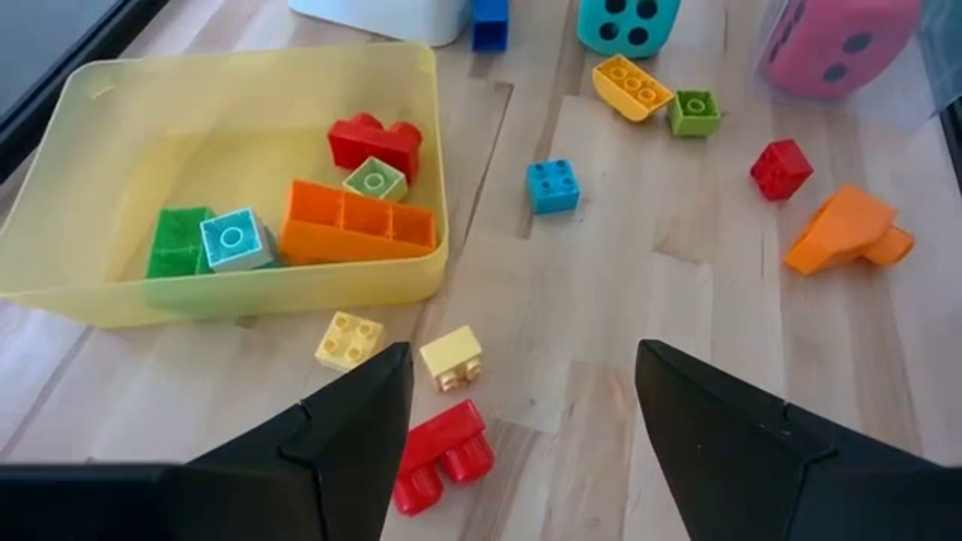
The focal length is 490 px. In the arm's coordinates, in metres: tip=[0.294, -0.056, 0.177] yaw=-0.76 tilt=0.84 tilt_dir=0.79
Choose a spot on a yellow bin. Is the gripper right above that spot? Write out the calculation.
Yellow bin: at (90, 136)
Spot straight below the gripper: (496, 467)
Gap right in the image ≈ -0.303 m
Gap up in the image ≈ 0.226 m
Image right, in the arm's axes = (cos(yaw), sin(yaw)) = (cos(-0.76), sin(-0.76)) = (0.725, -0.689)
Image up, in the arm's axes = (-sin(yaw), cos(yaw)) = (0.689, 0.725)
Move = gap right · image right + gap up · image up = -0.303 · (0.725, -0.689) + 0.226 · (0.689, 0.725) = (-0.064, 0.373) m
New position = tip + move = (0.294, -0.056) + (-0.064, 0.373) = (0.230, 0.317) m
Length of the move = √((-0.064)² + 0.373²) = 0.378 m
Lined up (within 0.02 m)? 0.378 ≥ 0.02, so no
